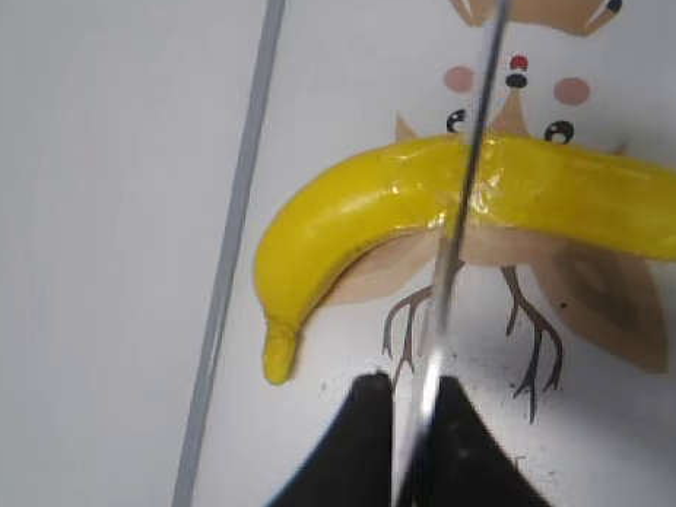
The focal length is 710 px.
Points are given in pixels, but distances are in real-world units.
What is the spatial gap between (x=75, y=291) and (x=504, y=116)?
0.202m

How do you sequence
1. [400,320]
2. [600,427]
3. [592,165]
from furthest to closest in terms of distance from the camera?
[400,320] → [600,427] → [592,165]

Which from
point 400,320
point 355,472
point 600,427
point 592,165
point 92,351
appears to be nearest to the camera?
point 355,472

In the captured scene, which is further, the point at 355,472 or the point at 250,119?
the point at 250,119

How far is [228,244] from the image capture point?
1.012 ft

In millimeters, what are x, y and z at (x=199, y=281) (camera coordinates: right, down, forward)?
(-59, 12, 312)

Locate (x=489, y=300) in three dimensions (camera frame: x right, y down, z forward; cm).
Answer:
(5.8, 1.8, 27.1)

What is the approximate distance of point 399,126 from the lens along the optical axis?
29.0cm

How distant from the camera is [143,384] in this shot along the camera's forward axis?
31.7 centimetres

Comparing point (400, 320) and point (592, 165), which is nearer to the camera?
point (592, 165)

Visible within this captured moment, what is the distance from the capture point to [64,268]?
13.09 inches

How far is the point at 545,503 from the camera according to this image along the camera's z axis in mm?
81

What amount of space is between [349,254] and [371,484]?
0.599 feet

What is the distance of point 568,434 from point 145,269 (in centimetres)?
18.9

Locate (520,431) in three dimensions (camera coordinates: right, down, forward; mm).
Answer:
(68, 67, 265)

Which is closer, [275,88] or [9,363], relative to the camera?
[275,88]

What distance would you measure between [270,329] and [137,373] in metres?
0.073

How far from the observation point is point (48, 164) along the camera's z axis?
1.112 ft

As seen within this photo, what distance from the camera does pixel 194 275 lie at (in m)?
0.313

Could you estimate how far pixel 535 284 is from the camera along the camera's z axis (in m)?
0.267

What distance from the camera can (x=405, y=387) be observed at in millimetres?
279

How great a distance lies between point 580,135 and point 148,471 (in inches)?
8.85

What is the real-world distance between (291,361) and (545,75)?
0.494 feet
